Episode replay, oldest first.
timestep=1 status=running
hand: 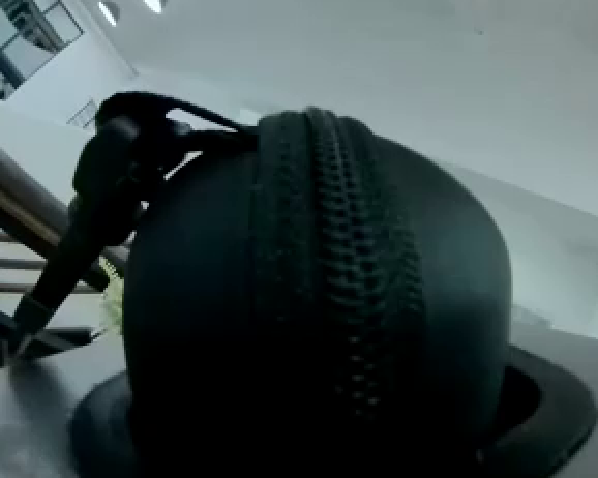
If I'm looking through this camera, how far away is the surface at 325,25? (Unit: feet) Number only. 8.7
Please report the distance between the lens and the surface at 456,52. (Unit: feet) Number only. 5.9
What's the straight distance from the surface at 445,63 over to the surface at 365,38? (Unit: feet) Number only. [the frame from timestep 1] 2.9
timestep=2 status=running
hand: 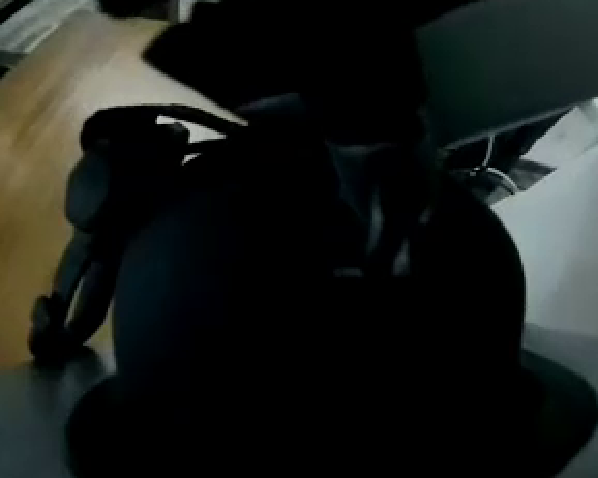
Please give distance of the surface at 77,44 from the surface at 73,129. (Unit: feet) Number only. 0.8
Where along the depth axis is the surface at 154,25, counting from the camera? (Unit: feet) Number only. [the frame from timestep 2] 1.7
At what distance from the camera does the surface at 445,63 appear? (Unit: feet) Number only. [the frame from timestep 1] 5.9
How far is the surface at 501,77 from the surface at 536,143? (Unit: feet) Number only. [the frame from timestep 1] 2.0
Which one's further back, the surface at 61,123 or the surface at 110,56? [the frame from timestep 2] surface at 110,56
